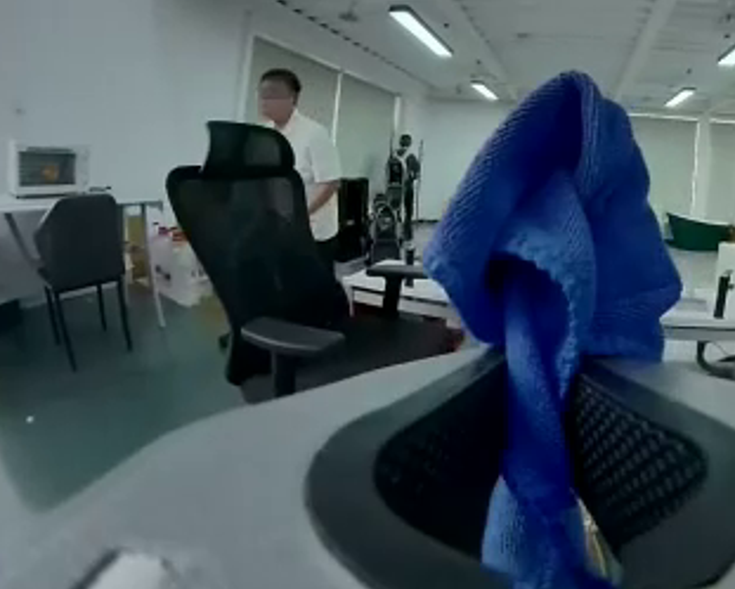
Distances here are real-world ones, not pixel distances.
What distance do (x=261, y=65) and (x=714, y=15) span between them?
15.108ft

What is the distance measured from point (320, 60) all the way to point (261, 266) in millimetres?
4006

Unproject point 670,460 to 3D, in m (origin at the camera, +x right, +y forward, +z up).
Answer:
(0.061, 0.062, -0.043)

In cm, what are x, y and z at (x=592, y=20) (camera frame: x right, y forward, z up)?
(192.4, 220.1, 252.9)

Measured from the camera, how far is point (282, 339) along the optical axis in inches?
31.21

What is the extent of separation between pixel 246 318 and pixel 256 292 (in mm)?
89

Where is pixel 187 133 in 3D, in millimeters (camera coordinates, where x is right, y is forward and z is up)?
(-1698, 3143, 1293)

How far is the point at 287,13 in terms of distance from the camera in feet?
11.042

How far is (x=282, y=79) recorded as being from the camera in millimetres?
1727

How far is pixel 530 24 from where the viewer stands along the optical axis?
2643 millimetres

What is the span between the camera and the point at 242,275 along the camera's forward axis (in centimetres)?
108.9

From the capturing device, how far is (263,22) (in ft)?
10.660

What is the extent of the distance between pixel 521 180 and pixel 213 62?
3921mm

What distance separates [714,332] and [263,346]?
1483 millimetres

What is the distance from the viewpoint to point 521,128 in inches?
3.10

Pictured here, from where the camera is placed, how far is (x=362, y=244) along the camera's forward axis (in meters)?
4.508

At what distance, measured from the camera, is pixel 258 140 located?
45.81 inches
